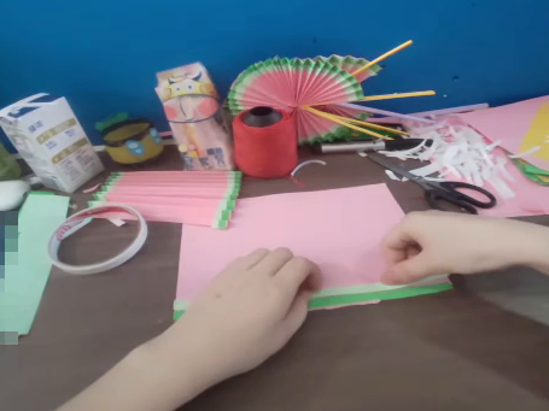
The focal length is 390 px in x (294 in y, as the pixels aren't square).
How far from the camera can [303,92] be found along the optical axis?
1.243 ft

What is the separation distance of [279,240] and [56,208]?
9.18 inches

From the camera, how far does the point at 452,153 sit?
17.07 inches

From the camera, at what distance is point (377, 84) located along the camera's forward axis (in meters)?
1.291

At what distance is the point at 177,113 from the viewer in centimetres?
41.6

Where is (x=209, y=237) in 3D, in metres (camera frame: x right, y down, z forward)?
(-0.060, 0.037, 0.370)

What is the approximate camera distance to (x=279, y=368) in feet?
0.930

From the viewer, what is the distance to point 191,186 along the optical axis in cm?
41.5

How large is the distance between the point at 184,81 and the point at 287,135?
14.3 cm

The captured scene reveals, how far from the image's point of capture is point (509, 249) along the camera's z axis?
254mm

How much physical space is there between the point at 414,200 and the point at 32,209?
0.383 meters

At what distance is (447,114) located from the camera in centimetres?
49.8

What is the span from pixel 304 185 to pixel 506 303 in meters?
0.213

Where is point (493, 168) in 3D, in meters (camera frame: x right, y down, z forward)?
(0.236, -0.053, 0.417)

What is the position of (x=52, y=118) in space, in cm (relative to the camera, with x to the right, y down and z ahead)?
(-21.2, -10.9, 35.1)

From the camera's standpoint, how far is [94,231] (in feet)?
1.237

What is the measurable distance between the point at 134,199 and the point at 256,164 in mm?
134

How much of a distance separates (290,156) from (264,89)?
10.0 centimetres
